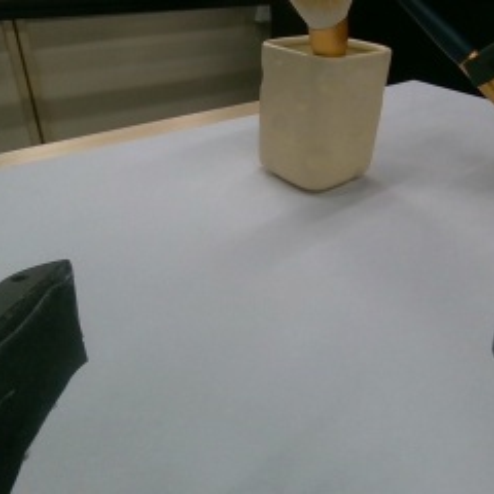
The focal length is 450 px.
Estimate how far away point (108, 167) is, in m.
0.409
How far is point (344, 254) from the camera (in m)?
0.303
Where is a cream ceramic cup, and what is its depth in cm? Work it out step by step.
Pixel: (320, 91)
Opposite edges: (320, 190), (326, 59)
Apparent span = sqrt((326 - 320)**2 + (190 - 59)**2) = 131 px
Actual span ~ 10.2 cm
Distance = focal length * actual span / apparent span = 450 * 10.2 / 131 = 35.0 cm
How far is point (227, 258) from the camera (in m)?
0.297
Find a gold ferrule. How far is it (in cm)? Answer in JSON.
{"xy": [328, 40], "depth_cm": 30.4}
